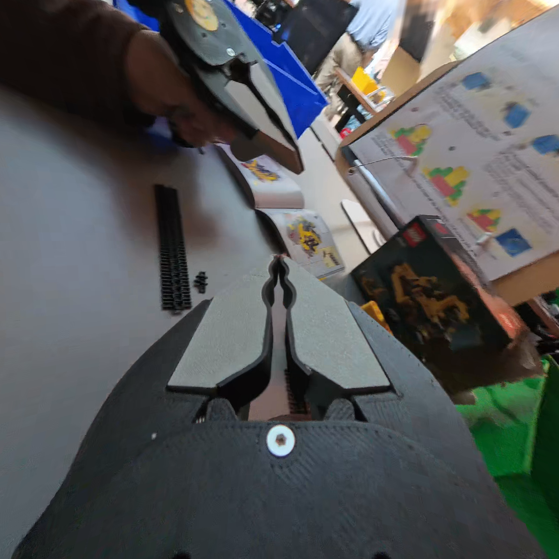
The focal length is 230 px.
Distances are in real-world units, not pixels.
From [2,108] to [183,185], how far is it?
142 mm

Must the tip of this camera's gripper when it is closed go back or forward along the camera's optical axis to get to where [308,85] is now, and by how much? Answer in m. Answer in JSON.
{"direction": "forward", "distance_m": 0.291}

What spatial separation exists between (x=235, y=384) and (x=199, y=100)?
0.25m

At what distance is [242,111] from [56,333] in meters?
0.21

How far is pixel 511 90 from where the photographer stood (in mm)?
315

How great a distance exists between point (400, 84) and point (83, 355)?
240.5cm

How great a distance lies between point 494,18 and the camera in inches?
177.22

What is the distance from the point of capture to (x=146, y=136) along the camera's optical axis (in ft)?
0.87

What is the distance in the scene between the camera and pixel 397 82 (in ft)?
5.73

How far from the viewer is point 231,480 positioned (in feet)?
0.14

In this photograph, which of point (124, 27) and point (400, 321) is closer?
point (124, 27)

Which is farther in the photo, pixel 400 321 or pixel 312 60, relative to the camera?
pixel 312 60

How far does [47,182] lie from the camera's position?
179 mm

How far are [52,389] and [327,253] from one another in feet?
0.96

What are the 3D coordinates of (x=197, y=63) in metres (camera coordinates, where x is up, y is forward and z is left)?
(0.165, 0.179, 0.063)

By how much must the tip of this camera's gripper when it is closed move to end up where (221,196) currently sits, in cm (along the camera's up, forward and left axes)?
(8.5, 12.8, 6.9)

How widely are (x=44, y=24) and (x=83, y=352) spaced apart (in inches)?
10.06

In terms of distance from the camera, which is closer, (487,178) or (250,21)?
(487,178)

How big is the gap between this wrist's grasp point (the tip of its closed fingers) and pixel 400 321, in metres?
0.21

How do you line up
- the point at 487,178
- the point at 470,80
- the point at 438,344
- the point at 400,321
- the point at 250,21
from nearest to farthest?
1. the point at 438,344
2. the point at 400,321
3. the point at 487,178
4. the point at 470,80
5. the point at 250,21

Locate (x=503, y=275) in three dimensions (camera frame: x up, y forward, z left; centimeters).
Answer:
(0.5, 28.9, -27.7)

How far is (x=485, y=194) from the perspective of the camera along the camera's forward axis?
0.31 meters

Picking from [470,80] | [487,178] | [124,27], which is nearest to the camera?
[124,27]

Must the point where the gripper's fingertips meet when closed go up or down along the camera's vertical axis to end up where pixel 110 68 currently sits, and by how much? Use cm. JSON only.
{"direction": "up", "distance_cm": 16.8}

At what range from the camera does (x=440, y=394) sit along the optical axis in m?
0.06

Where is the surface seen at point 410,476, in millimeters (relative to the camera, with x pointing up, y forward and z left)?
(-38, 45, -25)

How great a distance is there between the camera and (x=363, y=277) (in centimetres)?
32.8
